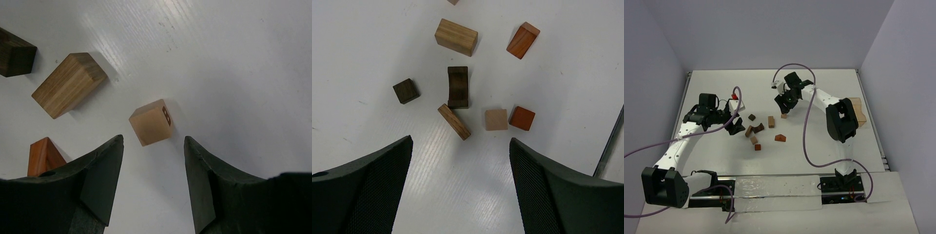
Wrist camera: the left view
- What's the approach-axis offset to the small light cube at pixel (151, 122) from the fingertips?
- 0.022 m
